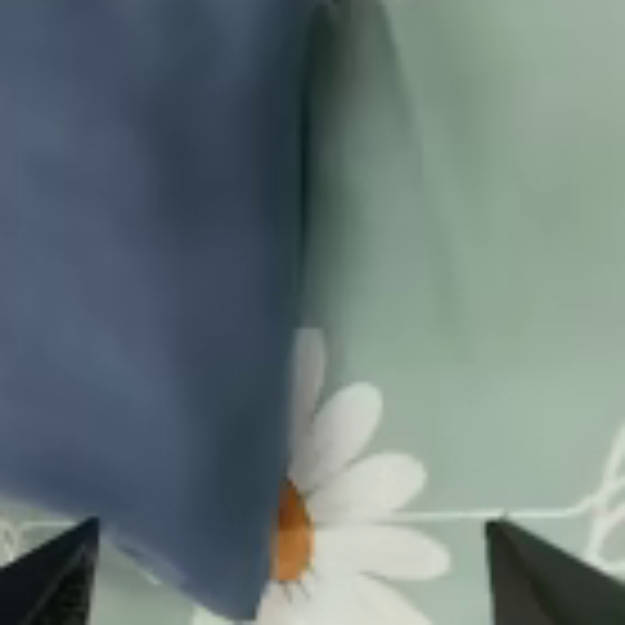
How much distance separates the camera from the spot at x=361, y=231? (in mm) Leave out the unit.
Answer: 240
How much farther away does the spot at x=361, y=573 sit than the spot at x=209, y=191? (in mm) Leave out the unit.
Answer: 40
What's the distance from my viewpoint to the spot at x=357, y=465? (in mm) Leave out the unit.
Answer: 261
